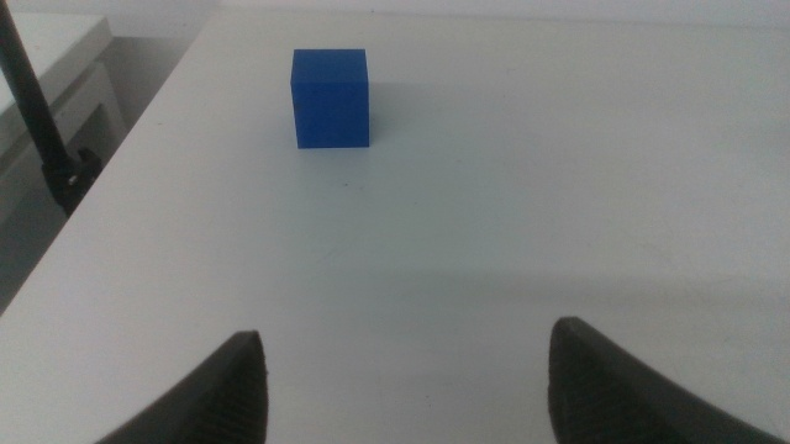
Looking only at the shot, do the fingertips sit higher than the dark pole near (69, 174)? No
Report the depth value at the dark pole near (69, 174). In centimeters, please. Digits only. 46
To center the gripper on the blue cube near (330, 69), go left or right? left
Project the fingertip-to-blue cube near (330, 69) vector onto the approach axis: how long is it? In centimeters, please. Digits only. 29
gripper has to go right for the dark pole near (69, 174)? No
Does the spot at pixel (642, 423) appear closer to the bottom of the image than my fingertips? Yes
